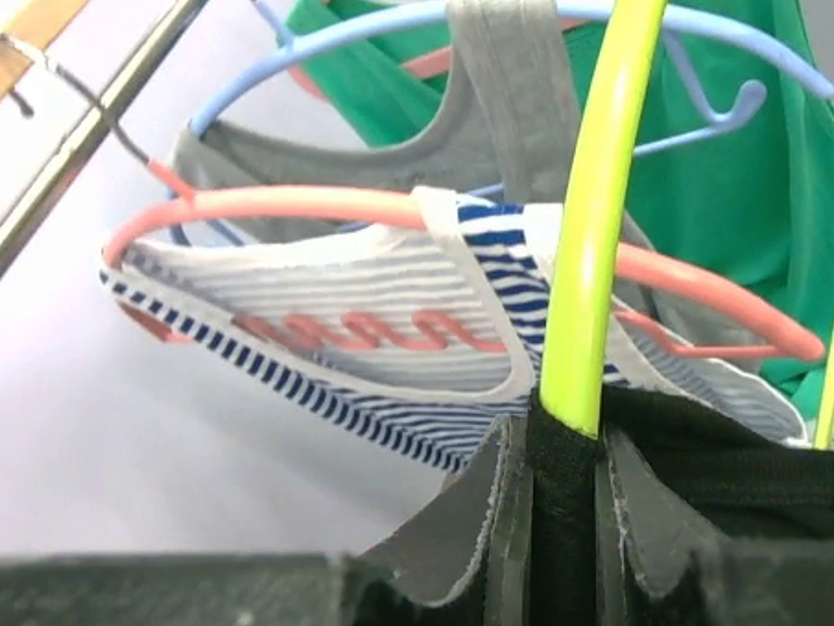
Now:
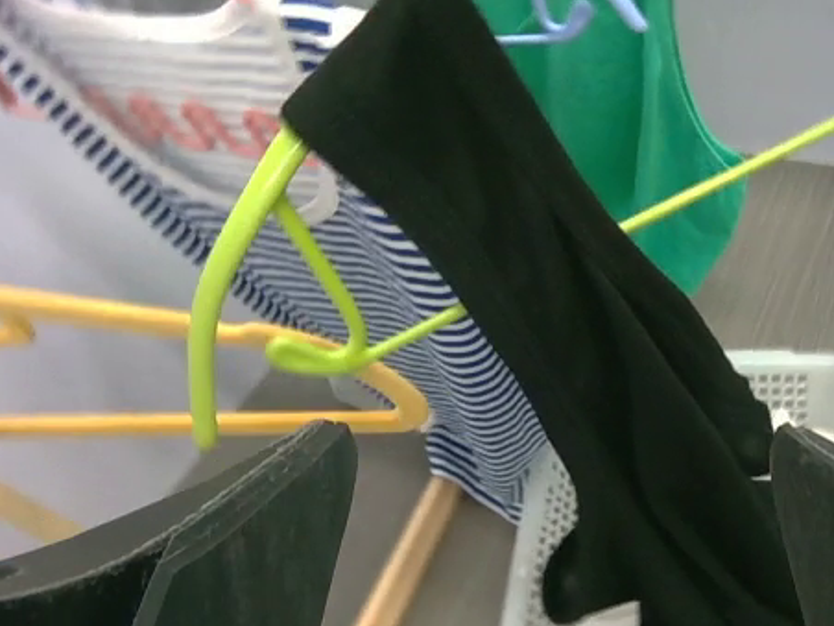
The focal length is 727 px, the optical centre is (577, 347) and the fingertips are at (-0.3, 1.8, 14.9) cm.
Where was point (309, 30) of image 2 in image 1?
[498, 243]
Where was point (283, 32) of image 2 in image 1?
[467, 248]
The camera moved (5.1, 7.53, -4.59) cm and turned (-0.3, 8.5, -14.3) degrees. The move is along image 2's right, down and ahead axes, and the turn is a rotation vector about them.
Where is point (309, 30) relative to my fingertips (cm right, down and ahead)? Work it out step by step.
Match in image 1: (498, 243)
Lens distortion: small
With the camera's turn undone = (498, 243) rotated by (0.3, -8.5, 14.3) degrees = (417, 206)
Disparity in y = 206 − 30 = 176 px
Pixels from centre = 206 − 347 = -141 px
Depth = (focal length × move down − pixels from centre × move ahead) ÷ disparity = (727 × 7.53 − (-141) × (-4.59)) ÷ 176 = (5474.31 − 647.19) ÷ 176 = 4827.12 ÷ 176 = 27.4 cm
Right of the camera ≈ -10.2 cm
Down from the camera ≈ -12.1 cm
Offset = (right, down, depth) − fingertips = (-10.2, -12.1, 27.4) − (-0.3, 1.8, 14.9) = (-9.9, -13.9, 12.5) cm
Would the fingertips close on that exact spot? no
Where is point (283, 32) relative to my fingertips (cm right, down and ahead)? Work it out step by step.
Match in image 1: (467, 248)
Lens distortion: small
With the camera's turn undone = (467, 248) rotated by (0.3, -8.5, 14.3) degrees = (384, 202)
Disparity in y = 202 − 32 = 170 px
Pixels from centre = 202 − 347 = -145 px
Depth = (focal length × move down − pixels from centre × move ahead) ÷ disparity = (727 × 7.53 − (-145) × (-4.59)) ÷ 170 = (5474.31 − 665.55) ÷ 170 = 4808.76 ÷ 170 = 28.3 cm
Right of the camera ≈ -11.5 cm
Down from the camera ≈ -12.4 cm
Offset = (right, down, depth) − fingertips = (-11.5, -12.4, 28.3) − (-0.3, 1.8, 14.9) = (-11.2, -14.2, 13.4) cm
Would the fingertips close on that exact spot? no
